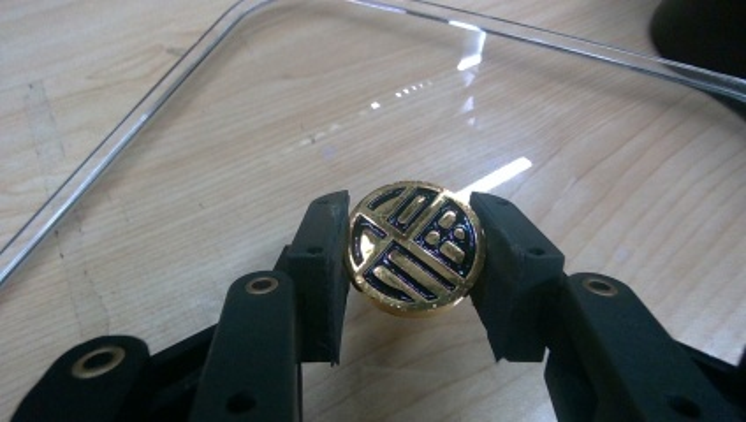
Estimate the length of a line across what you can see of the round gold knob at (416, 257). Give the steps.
Actual span ≈ 3.2 cm
Endpoints: (416, 181), (416, 312)
Span in the image = 312 − 181 = 131 px
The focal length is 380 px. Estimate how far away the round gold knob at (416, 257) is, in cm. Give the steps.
Distance = focal length × actual span ÷ span in the image = 380 × 3.2 ÷ 131 = 9.3 cm
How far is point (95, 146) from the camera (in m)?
0.157
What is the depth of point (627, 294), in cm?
6.8
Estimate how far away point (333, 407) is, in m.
0.110
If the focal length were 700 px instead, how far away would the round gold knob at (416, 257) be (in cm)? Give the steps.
Distance = focal length × actual span ÷ span in the image = 700 × 3.2 ÷ 131 = 17.1 cm
